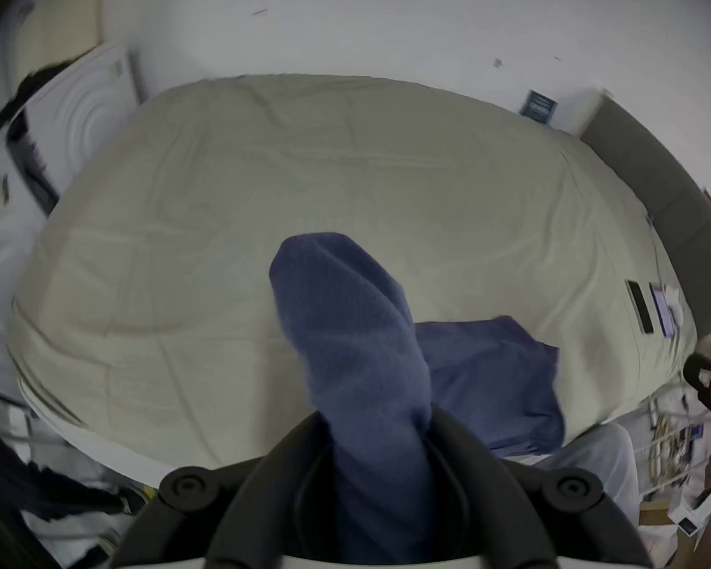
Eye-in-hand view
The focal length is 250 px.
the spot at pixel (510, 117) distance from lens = 0.701 m
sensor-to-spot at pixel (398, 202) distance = 0.394 m
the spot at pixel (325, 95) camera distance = 0.606 m
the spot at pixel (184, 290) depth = 0.300 m
